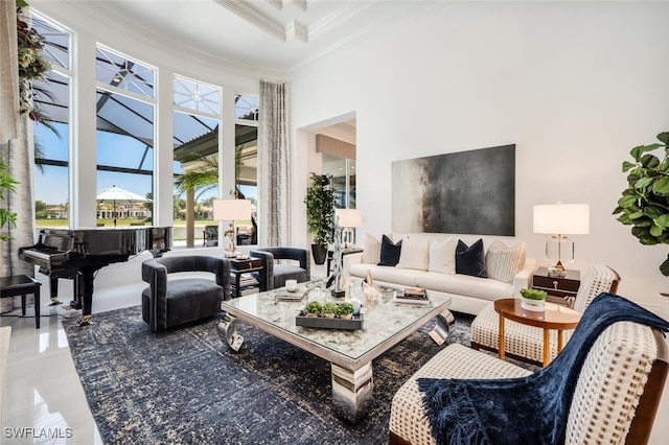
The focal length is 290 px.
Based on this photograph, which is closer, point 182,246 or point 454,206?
point 454,206

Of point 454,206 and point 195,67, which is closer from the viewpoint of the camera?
point 454,206

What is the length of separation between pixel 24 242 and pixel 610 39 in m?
7.03

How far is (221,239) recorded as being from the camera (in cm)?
602

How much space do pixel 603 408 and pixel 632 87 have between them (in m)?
3.68

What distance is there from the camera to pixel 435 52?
4.32 metres

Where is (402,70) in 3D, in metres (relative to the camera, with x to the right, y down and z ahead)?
(1.09, -2.42, 4.68)

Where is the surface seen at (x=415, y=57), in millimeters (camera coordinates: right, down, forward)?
(1246, -2533, 4527)

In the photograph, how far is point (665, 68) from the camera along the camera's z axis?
282 centimetres

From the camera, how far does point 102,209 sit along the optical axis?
4.62 m

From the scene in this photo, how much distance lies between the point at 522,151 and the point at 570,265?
1430 mm

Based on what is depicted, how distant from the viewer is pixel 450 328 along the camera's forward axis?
2715 mm

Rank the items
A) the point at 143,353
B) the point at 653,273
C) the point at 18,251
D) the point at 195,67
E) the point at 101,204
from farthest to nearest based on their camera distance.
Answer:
1. the point at 195,67
2. the point at 101,204
3. the point at 18,251
4. the point at 653,273
5. the point at 143,353

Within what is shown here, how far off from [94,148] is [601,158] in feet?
21.8

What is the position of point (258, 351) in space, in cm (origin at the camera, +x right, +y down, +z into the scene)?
(-63, 108, 246)

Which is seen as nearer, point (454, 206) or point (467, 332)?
point (467, 332)

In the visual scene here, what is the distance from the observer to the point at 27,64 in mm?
1915

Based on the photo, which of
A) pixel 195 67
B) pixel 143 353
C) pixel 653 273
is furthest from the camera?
pixel 195 67

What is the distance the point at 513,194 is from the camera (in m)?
3.64

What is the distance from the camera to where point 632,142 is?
2955 mm

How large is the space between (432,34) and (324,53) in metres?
2.18

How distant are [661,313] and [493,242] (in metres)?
1.47

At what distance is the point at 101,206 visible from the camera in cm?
461
